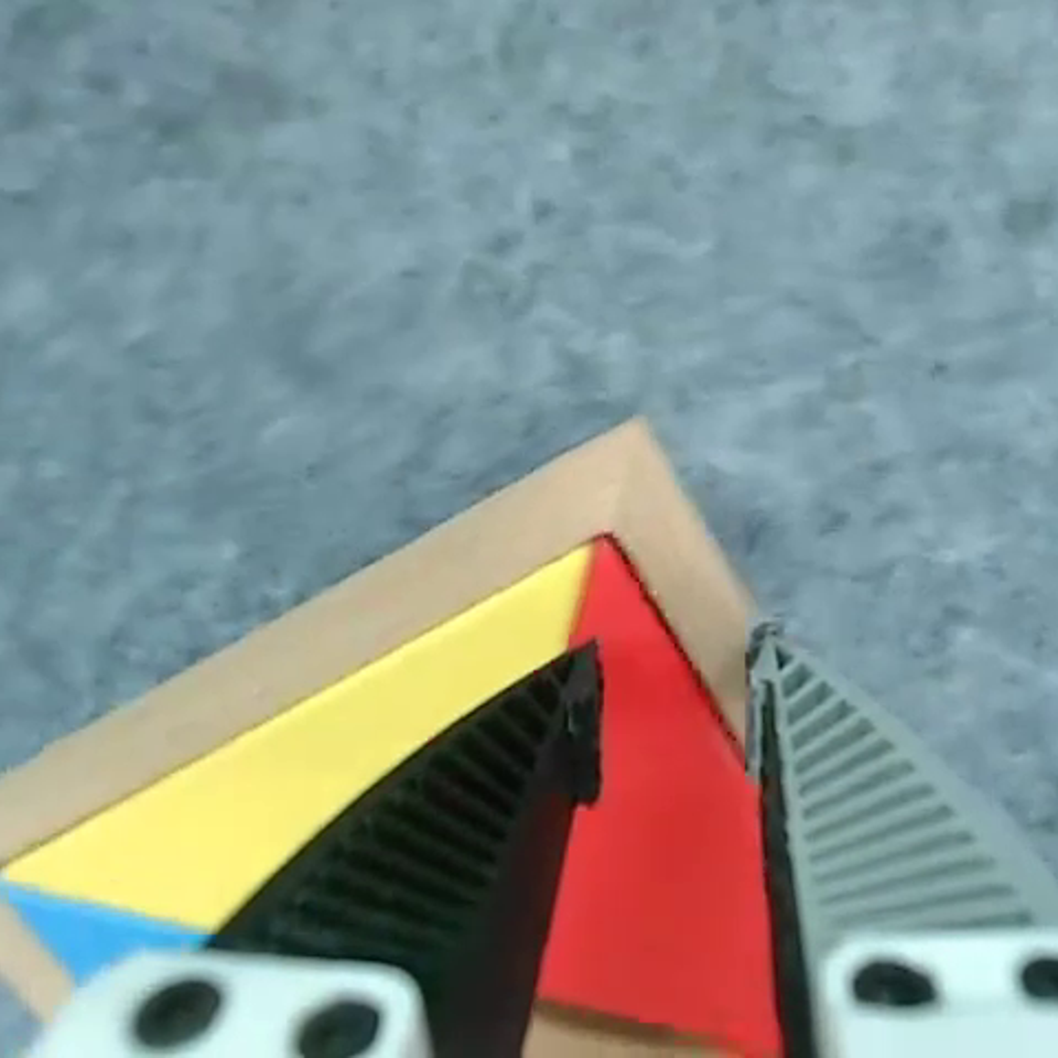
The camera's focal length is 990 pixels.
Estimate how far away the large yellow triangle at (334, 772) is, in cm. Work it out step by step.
Real size ≈ 7.5 cm
Endpoints: (99, 903), (567, 643)
Size in pixels = √((567 − 99)² + (903 − 643)²) = 535 px
Depth = focal length × real size / size in pixels = 990 × 7.5 / 535 = 13.9 cm
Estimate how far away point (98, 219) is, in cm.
12.0
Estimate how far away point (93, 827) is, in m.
0.134
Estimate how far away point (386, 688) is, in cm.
12.9
